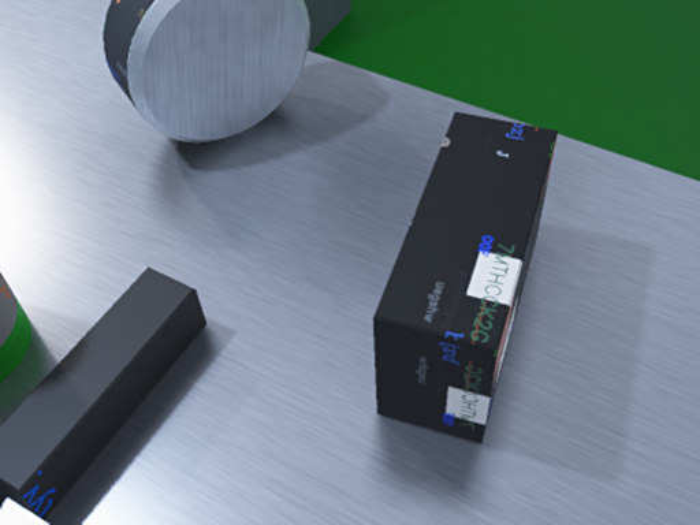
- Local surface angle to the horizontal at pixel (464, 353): 90°
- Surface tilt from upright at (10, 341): 1°
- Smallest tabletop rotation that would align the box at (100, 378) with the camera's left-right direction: 59°
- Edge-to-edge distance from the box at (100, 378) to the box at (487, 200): 0.07 m
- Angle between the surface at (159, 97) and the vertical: 0°
